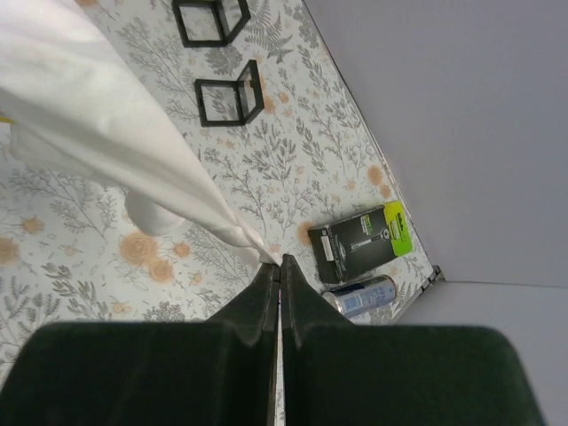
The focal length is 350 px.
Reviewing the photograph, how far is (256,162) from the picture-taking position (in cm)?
55.2

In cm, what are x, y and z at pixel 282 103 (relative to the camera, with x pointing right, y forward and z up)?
(-0.3, 58.9, 19.2)

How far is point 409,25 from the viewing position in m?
0.537

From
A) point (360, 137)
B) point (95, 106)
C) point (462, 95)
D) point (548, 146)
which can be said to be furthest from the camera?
point (360, 137)

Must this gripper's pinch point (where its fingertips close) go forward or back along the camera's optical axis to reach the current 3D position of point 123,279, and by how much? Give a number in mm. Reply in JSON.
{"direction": "forward", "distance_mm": 288}

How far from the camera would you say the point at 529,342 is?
529 mm

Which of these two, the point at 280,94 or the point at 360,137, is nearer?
the point at 280,94

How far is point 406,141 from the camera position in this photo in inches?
25.86

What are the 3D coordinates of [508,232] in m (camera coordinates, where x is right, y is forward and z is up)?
(0.392, 0.602, -0.027)

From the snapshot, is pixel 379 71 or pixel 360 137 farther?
pixel 360 137

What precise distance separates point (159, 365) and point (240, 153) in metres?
0.522

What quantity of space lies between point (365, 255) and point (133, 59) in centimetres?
45.3

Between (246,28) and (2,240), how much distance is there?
0.455 m

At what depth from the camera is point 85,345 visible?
0.107 ft

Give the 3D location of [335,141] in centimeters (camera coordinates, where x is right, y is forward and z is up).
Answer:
(9.5, 64.2, 13.9)

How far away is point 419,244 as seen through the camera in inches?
29.25

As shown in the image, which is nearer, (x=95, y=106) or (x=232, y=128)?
(x=95, y=106)

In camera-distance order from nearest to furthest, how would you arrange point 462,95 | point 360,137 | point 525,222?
1. point 462,95
2. point 525,222
3. point 360,137

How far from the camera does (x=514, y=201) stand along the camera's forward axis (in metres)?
0.568

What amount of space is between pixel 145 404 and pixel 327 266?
1.789 feet

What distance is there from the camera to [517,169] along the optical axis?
1.758ft

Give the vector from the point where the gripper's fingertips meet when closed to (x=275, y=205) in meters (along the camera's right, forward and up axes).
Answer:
(-0.013, 0.413, 0.037)

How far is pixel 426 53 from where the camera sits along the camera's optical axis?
542 millimetres

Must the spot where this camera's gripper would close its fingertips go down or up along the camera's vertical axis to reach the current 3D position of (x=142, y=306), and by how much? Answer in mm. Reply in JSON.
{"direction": "down", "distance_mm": 96}

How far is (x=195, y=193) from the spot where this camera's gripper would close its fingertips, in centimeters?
4.5

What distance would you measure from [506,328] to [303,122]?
48.5 centimetres

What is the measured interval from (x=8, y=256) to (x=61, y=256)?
0.050 meters
